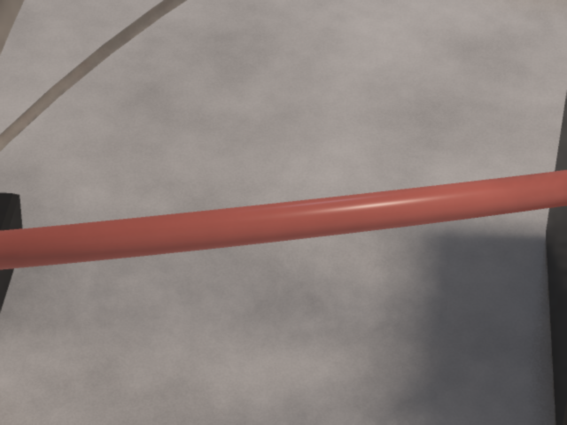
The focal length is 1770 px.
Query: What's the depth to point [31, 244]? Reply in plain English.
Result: 0.476 meters.
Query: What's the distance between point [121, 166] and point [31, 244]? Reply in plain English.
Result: About 0.238 meters, straight-line.
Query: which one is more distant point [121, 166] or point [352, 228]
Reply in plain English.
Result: The more distant is point [121, 166].
